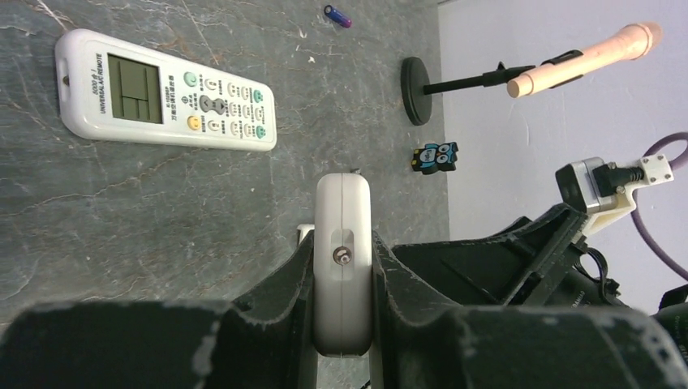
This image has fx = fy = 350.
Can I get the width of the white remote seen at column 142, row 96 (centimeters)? 5 cm
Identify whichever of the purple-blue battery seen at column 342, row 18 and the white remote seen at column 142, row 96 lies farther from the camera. the purple-blue battery
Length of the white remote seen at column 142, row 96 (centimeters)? 13 cm
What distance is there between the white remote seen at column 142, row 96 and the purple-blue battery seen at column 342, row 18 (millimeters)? 273 mm
